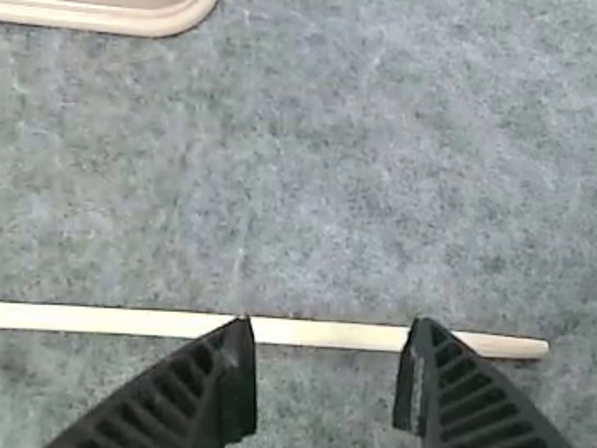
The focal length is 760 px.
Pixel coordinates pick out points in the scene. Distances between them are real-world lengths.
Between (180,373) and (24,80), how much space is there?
0.385 feet

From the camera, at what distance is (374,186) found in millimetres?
193

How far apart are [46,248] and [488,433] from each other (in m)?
0.120

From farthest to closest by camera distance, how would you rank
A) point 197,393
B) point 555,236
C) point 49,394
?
point 555,236, point 49,394, point 197,393

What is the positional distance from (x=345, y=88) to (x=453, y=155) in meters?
0.034

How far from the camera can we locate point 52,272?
0.180m

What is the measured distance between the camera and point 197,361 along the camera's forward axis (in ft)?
0.386

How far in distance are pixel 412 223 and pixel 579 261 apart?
0.042 metres

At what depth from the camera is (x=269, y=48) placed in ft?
0.680

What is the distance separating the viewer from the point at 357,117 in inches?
7.89

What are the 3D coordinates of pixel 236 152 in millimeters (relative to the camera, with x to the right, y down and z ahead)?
(-16, -18, 195)

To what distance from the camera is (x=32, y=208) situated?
0.186 m

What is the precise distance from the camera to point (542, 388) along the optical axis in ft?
0.572

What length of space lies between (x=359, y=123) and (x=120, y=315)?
3.07 inches

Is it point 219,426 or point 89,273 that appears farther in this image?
point 89,273

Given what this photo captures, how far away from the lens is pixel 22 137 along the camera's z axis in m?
0.193

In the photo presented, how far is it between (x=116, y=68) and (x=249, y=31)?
0.123 feet

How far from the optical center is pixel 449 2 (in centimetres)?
21.7

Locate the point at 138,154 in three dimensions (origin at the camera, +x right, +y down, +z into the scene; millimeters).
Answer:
(-41, -18, 193)

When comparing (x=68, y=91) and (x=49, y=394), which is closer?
(x=49, y=394)

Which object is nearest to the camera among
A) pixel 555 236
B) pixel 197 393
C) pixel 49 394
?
pixel 197 393

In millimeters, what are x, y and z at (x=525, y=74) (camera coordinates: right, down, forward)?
(63, -41, 208)

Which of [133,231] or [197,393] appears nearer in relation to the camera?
[197,393]
